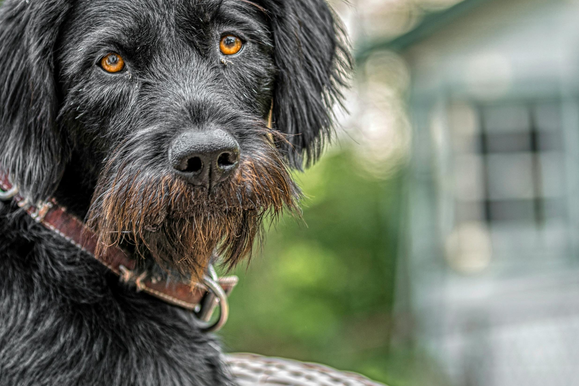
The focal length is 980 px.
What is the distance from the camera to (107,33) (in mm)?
1643

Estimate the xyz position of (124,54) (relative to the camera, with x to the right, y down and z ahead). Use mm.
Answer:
(-279, -236, 1667)

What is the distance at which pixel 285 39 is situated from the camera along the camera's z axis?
1855 mm

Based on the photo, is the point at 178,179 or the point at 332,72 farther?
the point at 332,72

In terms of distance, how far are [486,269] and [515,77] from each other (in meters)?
1.72

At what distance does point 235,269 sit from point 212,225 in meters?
0.31

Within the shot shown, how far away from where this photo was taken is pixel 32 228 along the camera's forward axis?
66.0 inches

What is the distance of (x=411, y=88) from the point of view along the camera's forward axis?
29.0ft

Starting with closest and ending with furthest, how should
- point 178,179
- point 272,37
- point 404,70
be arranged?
point 178,179 < point 272,37 < point 404,70

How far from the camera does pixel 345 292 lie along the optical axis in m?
11.6

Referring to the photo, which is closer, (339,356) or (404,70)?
(339,356)

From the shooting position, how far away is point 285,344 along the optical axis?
6399 mm

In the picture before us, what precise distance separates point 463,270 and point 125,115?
7.40 metres

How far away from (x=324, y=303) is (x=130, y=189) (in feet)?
28.3

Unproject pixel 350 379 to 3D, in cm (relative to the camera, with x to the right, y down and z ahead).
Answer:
(14, 42, 222)

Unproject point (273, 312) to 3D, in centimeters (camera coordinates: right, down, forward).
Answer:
(-10, 73, 602)

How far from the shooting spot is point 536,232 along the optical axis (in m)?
8.83

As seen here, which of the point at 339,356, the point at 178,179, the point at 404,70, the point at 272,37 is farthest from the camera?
the point at 404,70

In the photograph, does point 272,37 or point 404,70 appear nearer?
point 272,37

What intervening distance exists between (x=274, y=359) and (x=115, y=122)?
962 mm

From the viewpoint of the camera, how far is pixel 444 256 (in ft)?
28.9

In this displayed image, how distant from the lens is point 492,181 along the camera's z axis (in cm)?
894

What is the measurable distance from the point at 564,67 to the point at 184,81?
24.2 ft
